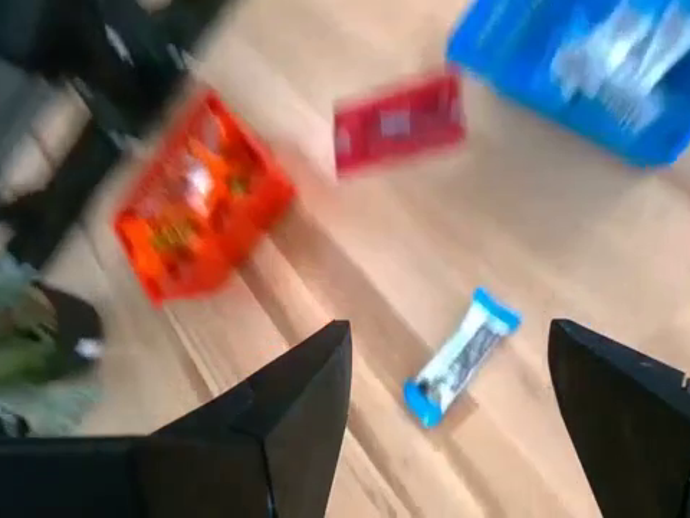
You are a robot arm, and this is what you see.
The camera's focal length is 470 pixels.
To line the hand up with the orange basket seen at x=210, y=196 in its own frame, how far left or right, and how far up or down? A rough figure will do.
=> Left by 7 in, down by 1 in
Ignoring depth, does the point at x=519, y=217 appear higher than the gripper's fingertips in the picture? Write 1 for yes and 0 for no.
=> 1
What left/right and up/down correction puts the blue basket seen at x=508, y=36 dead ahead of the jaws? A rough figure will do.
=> Right by 2 in, up by 3 in
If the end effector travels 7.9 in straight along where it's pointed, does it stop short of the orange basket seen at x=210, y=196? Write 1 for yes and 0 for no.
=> 1
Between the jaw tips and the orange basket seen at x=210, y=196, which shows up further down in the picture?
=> The jaw tips
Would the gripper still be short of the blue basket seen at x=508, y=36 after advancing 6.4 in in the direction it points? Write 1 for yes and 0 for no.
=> 1
